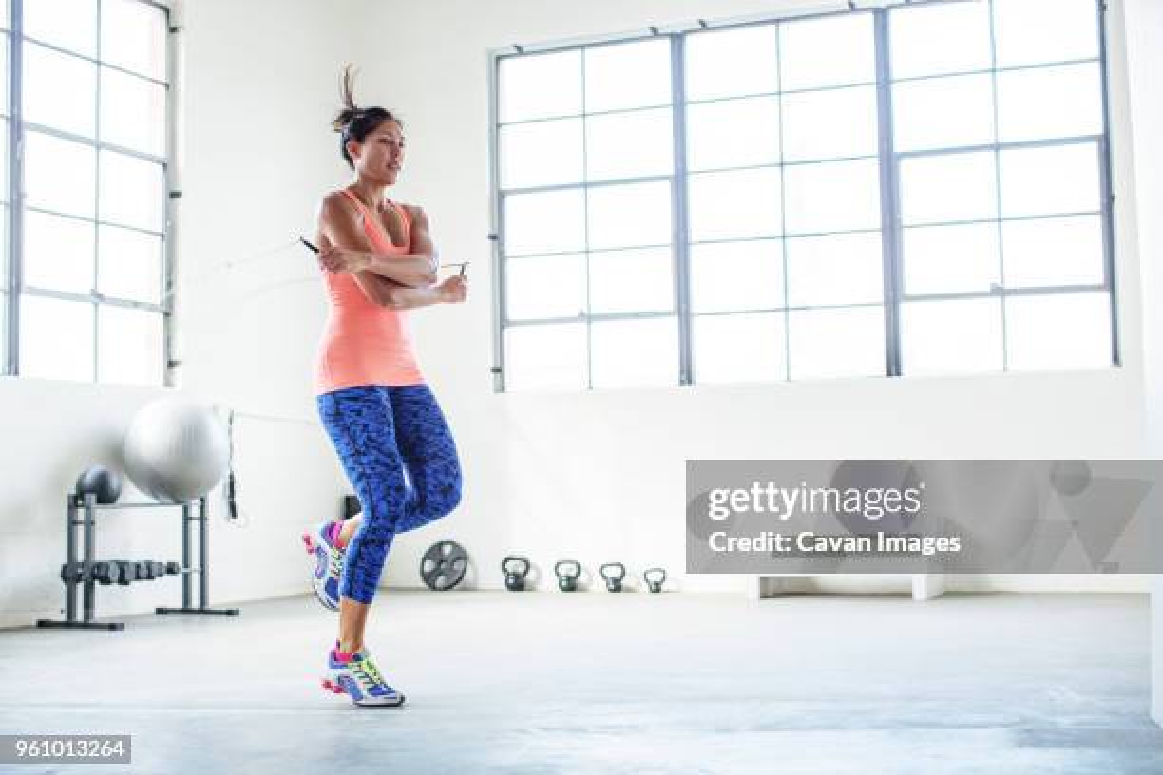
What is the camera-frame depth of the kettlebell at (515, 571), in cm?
794.1
